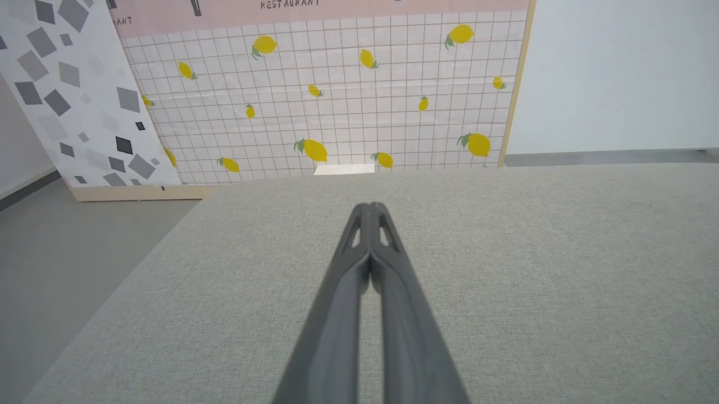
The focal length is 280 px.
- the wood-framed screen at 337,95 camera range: 898 mm.
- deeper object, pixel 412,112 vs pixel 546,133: Pixel 546,133.
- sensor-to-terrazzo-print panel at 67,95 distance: 930 mm.
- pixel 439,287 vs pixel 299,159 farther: Pixel 299,159.
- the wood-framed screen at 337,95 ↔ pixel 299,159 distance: 279 mm.
